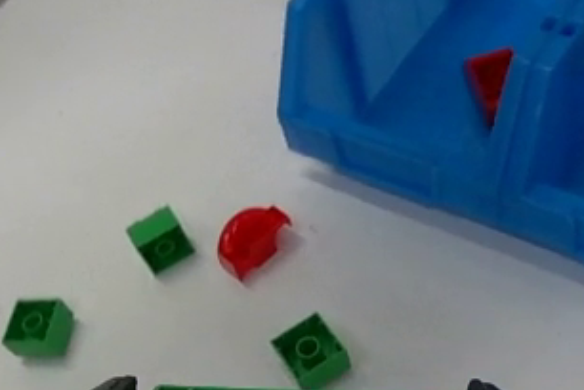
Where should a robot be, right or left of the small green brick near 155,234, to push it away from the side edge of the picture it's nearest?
left
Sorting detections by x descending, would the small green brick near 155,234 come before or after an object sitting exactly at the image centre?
after
